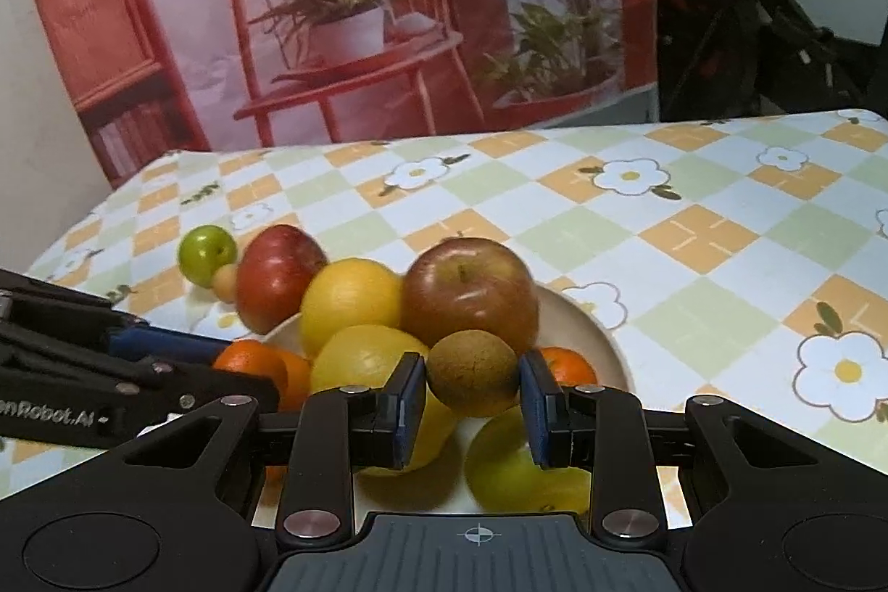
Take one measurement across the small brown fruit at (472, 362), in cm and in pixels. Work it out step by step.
Real size ≈ 2.3 cm
Edges: (472, 330), (472, 417)
Apparent size = 417 − 330 = 87 px
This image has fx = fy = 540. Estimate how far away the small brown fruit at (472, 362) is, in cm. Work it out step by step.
Distance = focal length × real size / apparent size = 540 × 2.3 / 87 = 14.3 cm
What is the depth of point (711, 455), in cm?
7.1
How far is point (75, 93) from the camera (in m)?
0.73
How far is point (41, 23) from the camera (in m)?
0.65
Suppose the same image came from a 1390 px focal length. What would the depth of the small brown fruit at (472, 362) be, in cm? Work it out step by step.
Distance = focal length × real size / apparent size = 1390 × 2.3 / 87 = 36.7 cm
